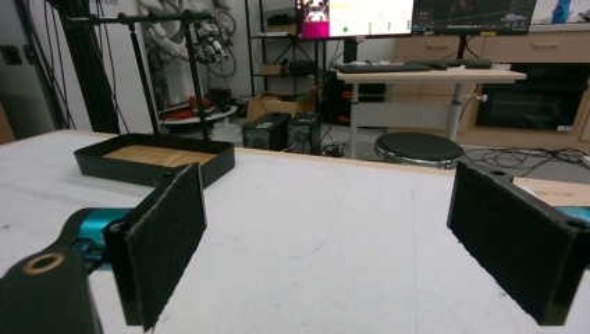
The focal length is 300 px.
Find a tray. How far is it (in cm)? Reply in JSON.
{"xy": [155, 150], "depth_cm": 44.8}
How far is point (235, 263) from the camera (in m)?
0.235
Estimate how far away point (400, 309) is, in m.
0.191
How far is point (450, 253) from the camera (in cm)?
23.8
